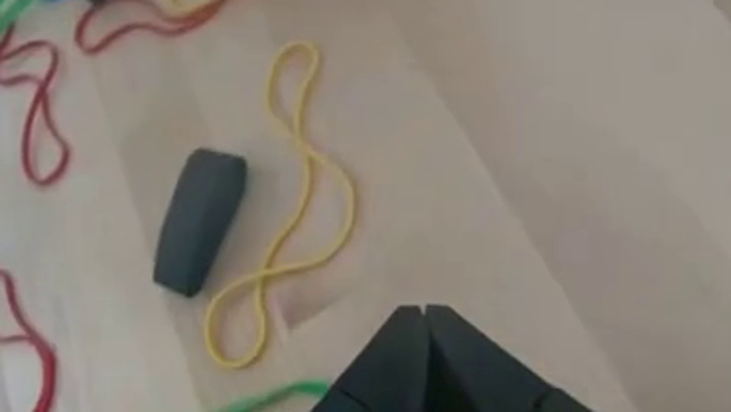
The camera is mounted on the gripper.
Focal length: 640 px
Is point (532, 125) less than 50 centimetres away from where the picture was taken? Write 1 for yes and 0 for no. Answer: 1
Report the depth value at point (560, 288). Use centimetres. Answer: Looks like 21.0 centimetres.
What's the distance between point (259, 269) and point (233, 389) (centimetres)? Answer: The distance is about 4.8 centimetres.
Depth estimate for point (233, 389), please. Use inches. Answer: Roughly 9.6 inches from the viewpoint.
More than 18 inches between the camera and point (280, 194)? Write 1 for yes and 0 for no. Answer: 0
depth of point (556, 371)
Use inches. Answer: It's 8.0 inches away.
